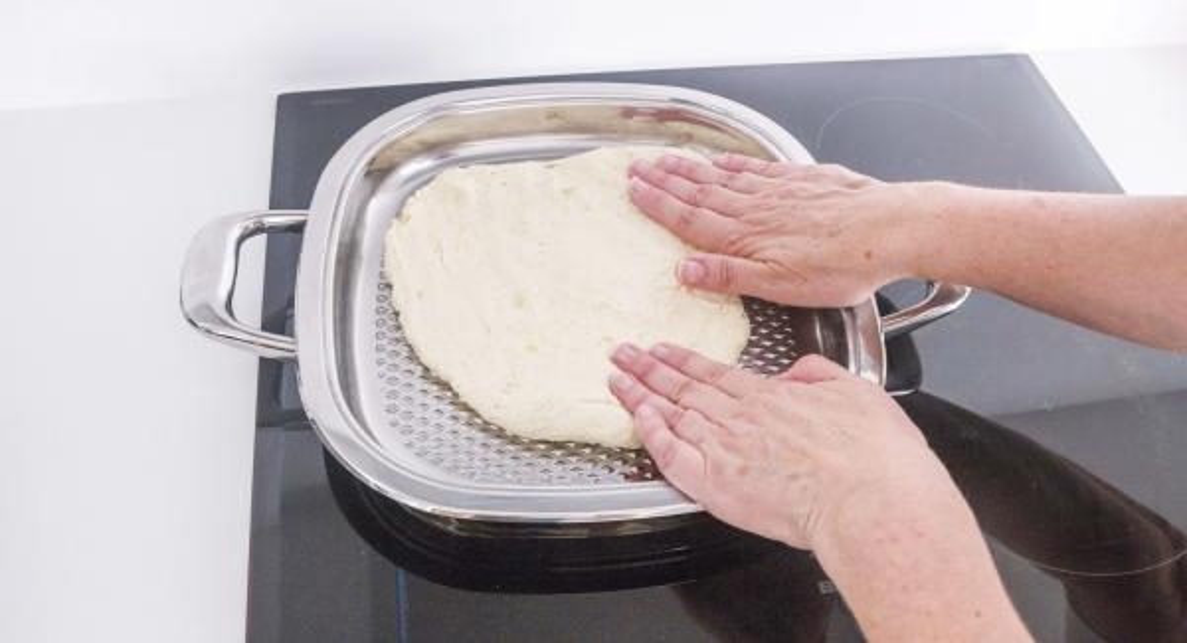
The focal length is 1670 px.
**Question:** Measure longest side of the square stainless steel pan at <390, 374>. In cm, please. Leave out the unit.
**Answer:** 40.6

**Question:** The white dough at <547, 289> — how wide is it in reality? In cm, please. Leave out the unit.
**Answer:** 19.9

**Question:** How far into the scene is the white dough at <547, 289>, counting from the camera? In cm, please. Leave out the unit.
**Answer:** 90.4

